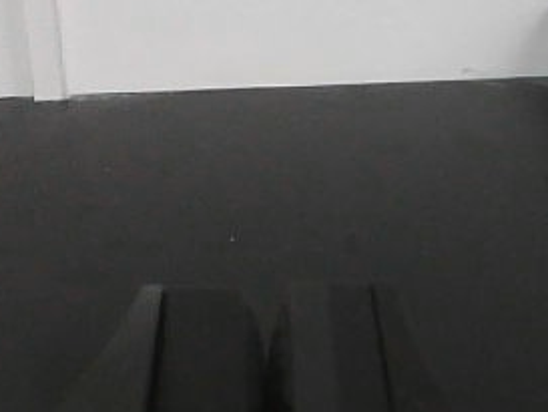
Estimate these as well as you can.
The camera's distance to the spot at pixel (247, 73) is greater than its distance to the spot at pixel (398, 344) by 71.7cm.
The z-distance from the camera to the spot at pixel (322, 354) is 10.2cm.
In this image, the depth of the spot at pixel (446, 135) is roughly 70.7cm.
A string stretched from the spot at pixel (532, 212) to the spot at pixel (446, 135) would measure 13.2cm.
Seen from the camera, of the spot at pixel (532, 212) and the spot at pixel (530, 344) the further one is the spot at pixel (532, 212).
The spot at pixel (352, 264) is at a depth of 53.7cm.
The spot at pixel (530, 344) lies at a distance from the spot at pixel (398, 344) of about 37.4cm.
